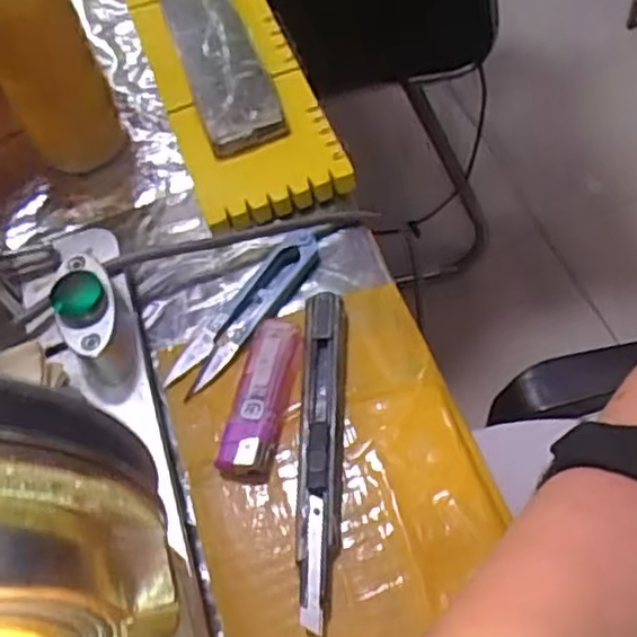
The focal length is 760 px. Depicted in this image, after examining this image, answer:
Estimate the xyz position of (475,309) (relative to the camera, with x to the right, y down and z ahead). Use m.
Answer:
(0.282, -0.008, 1.369)

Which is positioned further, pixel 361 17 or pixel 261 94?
pixel 361 17

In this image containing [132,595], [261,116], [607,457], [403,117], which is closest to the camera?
[132,595]

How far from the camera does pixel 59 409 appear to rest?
0.161 m

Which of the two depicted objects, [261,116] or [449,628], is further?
[261,116]

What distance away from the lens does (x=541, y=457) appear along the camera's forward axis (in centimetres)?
49.4

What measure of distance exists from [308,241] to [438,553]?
0.178 m

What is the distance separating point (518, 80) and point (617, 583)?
5.187ft

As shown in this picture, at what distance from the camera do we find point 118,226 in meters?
0.441

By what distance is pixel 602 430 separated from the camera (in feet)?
0.815

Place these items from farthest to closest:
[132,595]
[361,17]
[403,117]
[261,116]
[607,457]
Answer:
[403,117]
[361,17]
[261,116]
[607,457]
[132,595]

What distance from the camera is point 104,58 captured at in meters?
0.531

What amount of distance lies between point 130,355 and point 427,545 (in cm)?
16.2

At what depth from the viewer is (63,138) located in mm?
449

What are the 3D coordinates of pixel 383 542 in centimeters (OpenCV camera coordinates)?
(2.7, 9.3, 29.9)

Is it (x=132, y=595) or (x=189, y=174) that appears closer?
(x=132, y=595)

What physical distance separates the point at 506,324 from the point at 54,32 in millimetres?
1101

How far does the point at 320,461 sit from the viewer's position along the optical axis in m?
0.315

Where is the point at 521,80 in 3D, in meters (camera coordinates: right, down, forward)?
(0.419, -0.471, 1.643)

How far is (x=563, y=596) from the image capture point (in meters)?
0.189

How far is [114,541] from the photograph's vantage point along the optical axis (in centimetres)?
17.6

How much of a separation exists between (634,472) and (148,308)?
0.260 metres

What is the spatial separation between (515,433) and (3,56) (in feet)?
1.204
